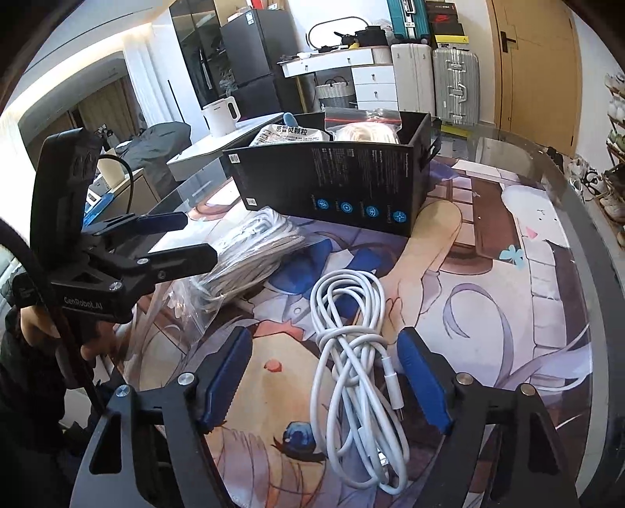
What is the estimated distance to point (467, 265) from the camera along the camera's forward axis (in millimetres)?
150

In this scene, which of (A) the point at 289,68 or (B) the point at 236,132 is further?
(A) the point at 289,68

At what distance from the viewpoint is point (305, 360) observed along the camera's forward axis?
0.418 feet

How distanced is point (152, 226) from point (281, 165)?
0.138m

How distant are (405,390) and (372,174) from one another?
0.135 meters

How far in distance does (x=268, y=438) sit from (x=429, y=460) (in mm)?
81

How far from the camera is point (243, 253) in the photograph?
16.4 centimetres

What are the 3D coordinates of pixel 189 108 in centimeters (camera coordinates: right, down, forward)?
(-180.5, -218.2, 227.7)

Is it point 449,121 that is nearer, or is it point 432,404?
point 432,404

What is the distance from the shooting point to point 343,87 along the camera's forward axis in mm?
1595

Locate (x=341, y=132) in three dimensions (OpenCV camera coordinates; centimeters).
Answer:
(1.6, -12.9, 19.7)

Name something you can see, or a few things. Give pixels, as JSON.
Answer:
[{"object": "white cable", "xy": [352, 352]}]

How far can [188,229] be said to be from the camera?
0.255 m

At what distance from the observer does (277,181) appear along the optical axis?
0.201 meters

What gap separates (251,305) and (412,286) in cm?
10.9

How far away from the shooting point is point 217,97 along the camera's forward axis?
207.6 cm

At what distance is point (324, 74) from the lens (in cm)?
170.7

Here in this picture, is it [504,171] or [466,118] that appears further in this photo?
[466,118]
